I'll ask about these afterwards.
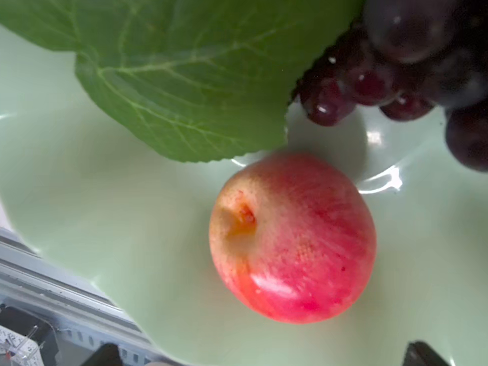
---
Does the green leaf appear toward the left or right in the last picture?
Left

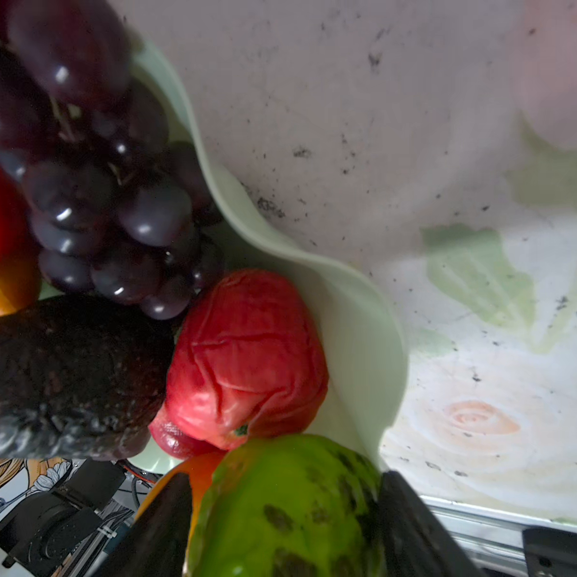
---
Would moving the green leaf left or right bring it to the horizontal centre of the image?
Left

